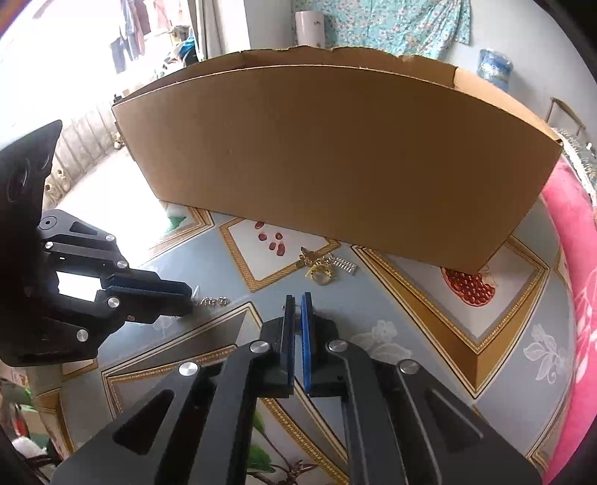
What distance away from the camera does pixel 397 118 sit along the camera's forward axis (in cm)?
8.1

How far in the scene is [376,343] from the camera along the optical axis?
125 mm

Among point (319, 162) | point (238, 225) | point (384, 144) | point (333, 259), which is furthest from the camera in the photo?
point (238, 225)

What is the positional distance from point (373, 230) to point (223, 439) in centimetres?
14.1

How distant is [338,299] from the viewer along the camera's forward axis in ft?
0.47

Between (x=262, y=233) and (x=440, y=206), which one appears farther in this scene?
(x=262, y=233)

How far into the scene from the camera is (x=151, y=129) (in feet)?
0.45

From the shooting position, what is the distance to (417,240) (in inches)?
5.44

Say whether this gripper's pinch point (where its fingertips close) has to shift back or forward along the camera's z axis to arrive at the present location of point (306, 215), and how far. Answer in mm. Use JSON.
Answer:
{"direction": "forward", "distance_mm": 31}

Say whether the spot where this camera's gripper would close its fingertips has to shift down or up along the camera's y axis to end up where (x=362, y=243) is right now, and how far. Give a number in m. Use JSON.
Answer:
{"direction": "up", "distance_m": 0.041}

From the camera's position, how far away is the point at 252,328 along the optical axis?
0.14 meters

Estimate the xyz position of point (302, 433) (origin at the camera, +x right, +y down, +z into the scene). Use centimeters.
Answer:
(0.3, 9.8, 9.6)

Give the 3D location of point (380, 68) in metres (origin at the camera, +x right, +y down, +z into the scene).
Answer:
(0.111, -0.239, 0.218)

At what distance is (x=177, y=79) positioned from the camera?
0.18 meters

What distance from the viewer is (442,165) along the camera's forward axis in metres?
0.09

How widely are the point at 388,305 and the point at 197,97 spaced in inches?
6.93

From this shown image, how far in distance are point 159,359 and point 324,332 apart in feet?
0.37

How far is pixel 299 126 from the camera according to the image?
10.5 cm

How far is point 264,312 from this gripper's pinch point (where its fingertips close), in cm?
2.5

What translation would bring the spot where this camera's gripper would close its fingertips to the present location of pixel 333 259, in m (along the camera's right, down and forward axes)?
(0.025, -0.031, 0.033)

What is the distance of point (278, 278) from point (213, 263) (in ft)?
0.17

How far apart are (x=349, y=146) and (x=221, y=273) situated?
0.12 meters

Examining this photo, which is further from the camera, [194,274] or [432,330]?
[194,274]

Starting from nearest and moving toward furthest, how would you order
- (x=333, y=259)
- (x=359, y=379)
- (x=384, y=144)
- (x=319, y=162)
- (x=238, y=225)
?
(x=359, y=379), (x=384, y=144), (x=319, y=162), (x=333, y=259), (x=238, y=225)

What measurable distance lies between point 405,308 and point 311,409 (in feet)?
0.28

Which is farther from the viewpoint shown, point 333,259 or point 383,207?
point 333,259

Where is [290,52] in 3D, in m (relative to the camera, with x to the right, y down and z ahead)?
(-0.007, -0.277, 0.236)
